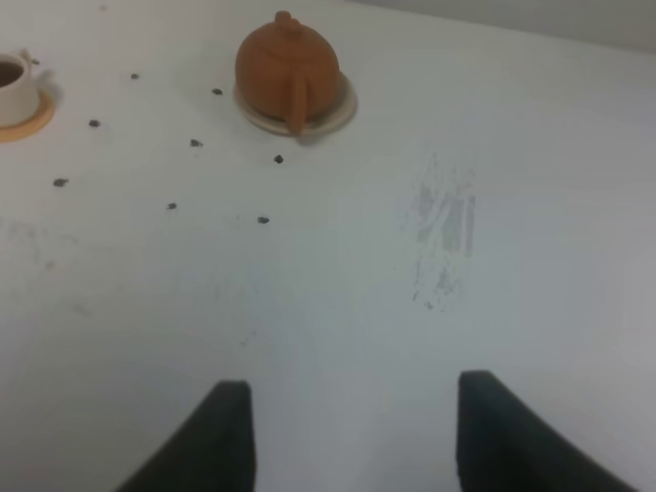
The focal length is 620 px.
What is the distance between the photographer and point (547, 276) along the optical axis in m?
0.466

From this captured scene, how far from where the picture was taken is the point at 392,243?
0.473 metres

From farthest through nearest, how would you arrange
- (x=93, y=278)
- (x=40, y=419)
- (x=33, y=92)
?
(x=33, y=92) > (x=93, y=278) > (x=40, y=419)

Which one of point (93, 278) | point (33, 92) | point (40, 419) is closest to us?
point (40, 419)

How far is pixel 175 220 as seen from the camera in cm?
46.7

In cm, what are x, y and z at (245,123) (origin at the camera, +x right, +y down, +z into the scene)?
(-7.3, -10.7, 54.1)

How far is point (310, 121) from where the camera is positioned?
1.759ft

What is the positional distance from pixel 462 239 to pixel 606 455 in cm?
39.0

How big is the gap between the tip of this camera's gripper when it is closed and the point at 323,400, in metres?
0.275

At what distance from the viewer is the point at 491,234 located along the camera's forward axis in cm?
48.8

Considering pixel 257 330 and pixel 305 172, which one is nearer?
pixel 257 330

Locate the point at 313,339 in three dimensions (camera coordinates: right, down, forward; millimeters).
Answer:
(-11, 61, 413)

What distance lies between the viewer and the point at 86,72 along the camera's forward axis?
0.566m

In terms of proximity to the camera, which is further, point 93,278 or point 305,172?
point 305,172

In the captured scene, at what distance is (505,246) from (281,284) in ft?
0.578

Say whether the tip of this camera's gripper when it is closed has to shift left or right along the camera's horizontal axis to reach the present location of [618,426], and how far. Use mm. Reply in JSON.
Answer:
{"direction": "right", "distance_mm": 40}

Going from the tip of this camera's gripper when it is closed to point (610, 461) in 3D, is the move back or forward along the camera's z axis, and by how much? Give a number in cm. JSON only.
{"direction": "back", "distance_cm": 2.3}

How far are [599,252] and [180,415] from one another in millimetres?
331

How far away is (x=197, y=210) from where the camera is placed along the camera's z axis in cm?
47.5

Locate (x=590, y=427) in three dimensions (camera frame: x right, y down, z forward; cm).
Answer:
(4.2, 2.9, 10.2)

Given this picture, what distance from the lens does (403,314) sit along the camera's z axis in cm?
43.3

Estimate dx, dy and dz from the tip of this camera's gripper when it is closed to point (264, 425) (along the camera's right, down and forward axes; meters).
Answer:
(-0.041, 0.076, 0.253)

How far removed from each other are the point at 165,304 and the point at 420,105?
304 millimetres

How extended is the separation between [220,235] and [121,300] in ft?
0.280

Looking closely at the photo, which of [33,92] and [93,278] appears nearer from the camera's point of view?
[93,278]

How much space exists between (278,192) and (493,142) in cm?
20.2

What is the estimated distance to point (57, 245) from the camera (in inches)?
17.44
